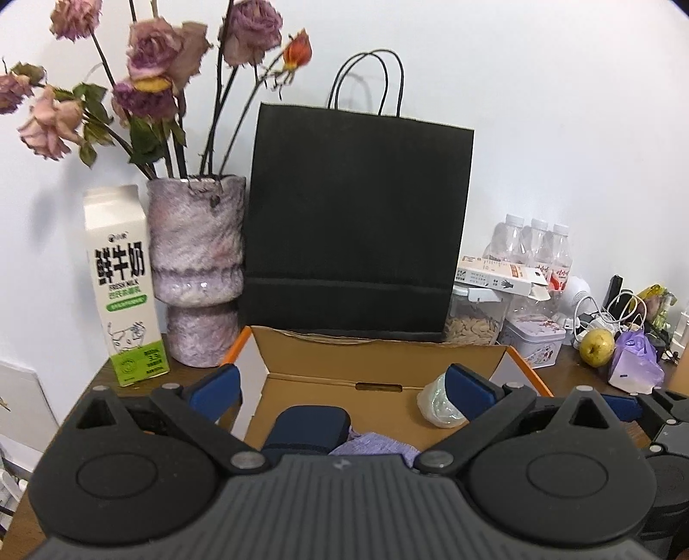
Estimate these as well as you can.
pixel [569, 194] camera distance ... 50.4 centimeters.
nearer of pixel [78, 225] and pixel [100, 320] ... Pixel [100, 320].
line length pixel [569, 194] to pixel [466, 70] ... 31.8 centimeters.
camera range to pixel [355, 359] ... 37.8 centimeters.
